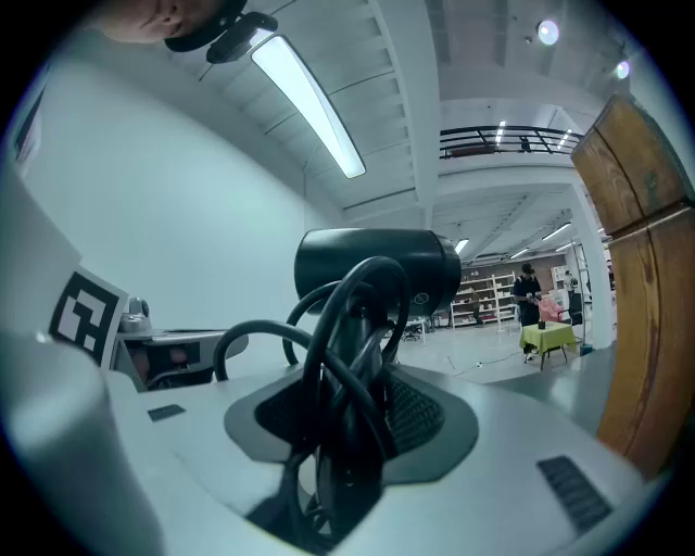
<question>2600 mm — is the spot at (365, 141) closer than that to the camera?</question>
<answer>yep</answer>
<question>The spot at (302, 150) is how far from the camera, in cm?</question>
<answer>126.4 cm</answer>
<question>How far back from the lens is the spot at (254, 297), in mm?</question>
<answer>878 mm</answer>
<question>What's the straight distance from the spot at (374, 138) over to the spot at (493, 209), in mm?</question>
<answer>2781 mm</answer>
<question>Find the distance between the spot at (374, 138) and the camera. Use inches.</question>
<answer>47.9 in</answer>
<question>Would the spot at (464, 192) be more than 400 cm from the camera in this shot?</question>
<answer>nope</answer>
